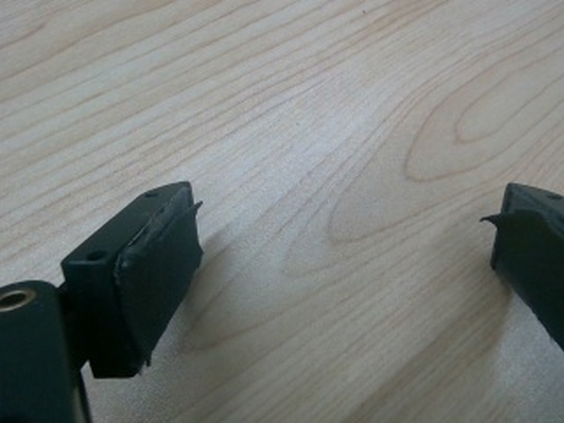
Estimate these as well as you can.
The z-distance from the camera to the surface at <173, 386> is 93 millimetres.
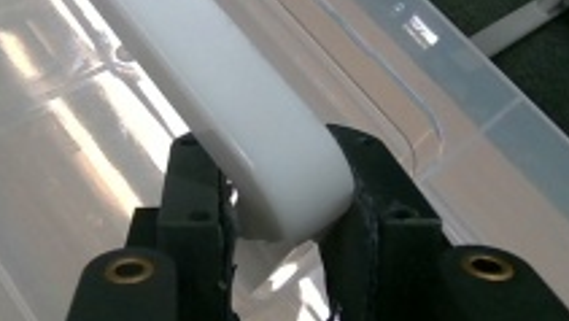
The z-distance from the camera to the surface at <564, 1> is 1519 millimetres.
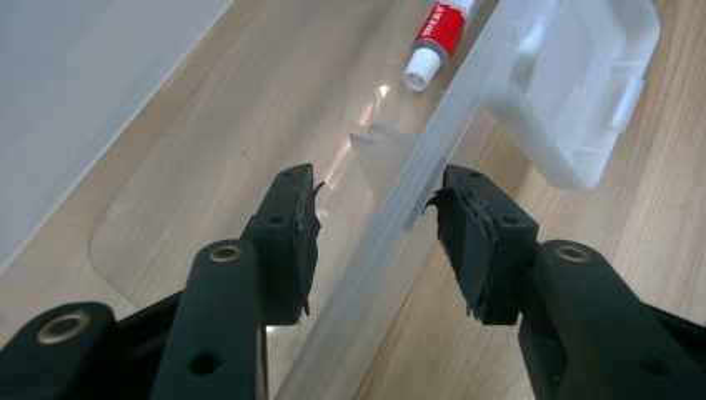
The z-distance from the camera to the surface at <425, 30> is 182 millimetres.
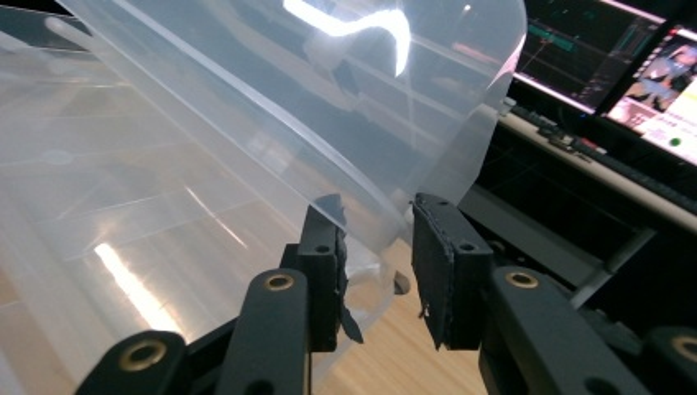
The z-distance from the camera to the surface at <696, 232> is 843 millimetres.
